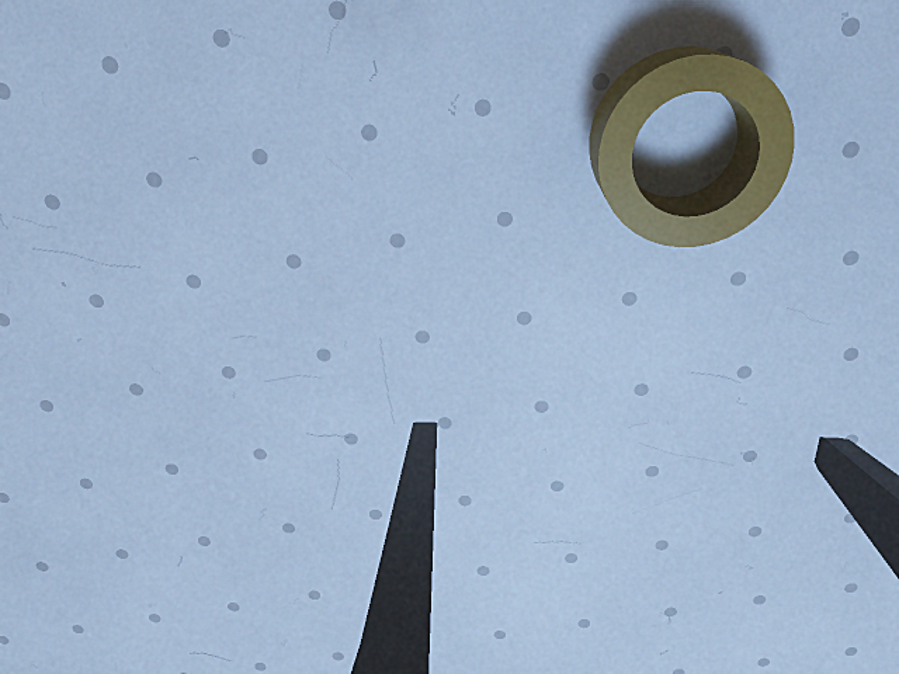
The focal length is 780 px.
**In the direction the gripper is pointing, how far off is the roll of tape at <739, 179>?
Options: 0.027 metres | 0.049 metres | 0.088 metres | 0.159 metres**
0.088 metres

**Looking at the wrist camera feed, what's the up/down separation between the roll of tape and the gripper's pointing line?
Options: 0.032 metres up | 0.032 metres down**
0.032 metres up

**Advance the TCP 0.21 metres along its approach direction: would it remain short of point <254, 145>?
Options: No | Yes**
No

